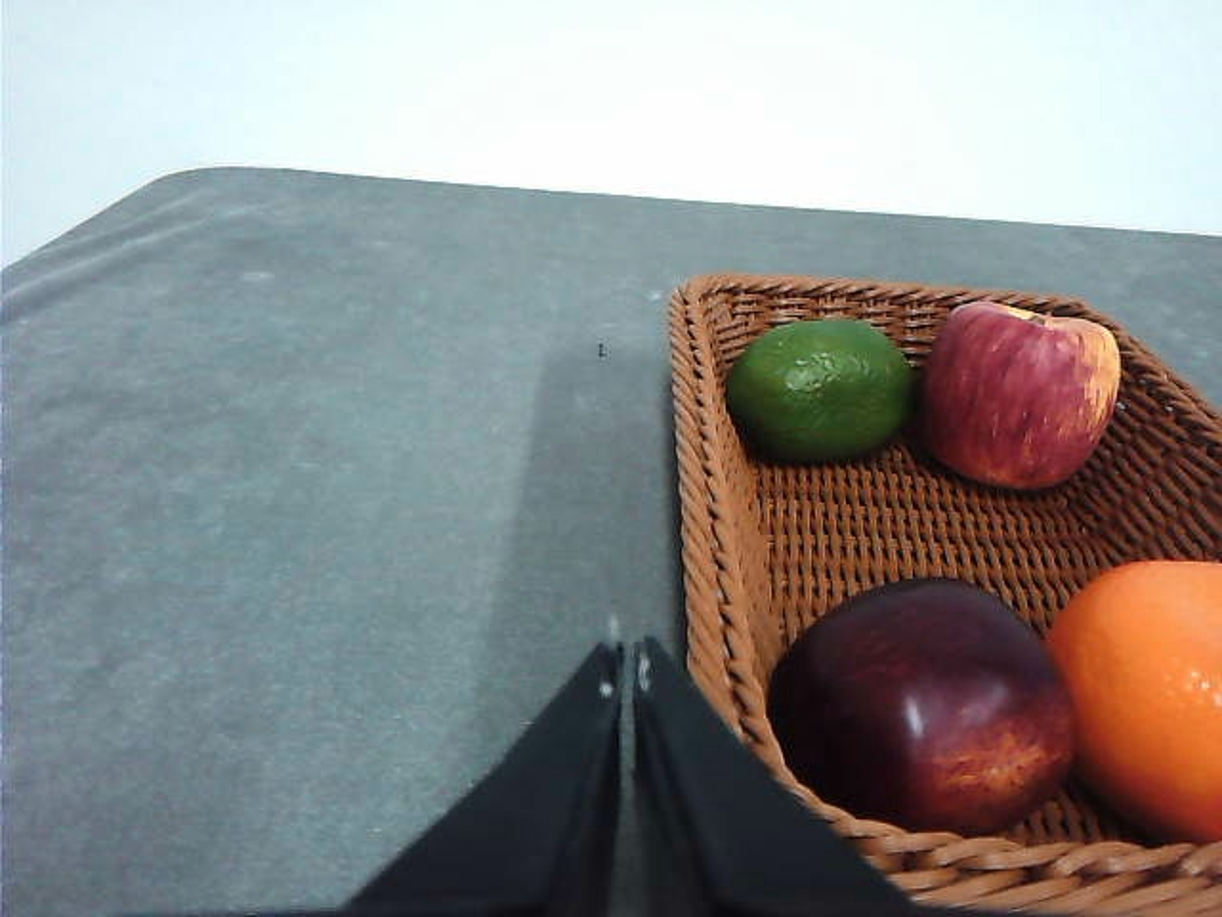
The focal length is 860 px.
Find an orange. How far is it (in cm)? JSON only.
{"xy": [1146, 694], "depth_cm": 20.4}
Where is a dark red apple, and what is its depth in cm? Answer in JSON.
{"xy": [927, 702], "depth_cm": 19.0}
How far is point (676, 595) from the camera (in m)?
0.307
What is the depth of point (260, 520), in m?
0.327
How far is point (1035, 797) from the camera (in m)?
0.190
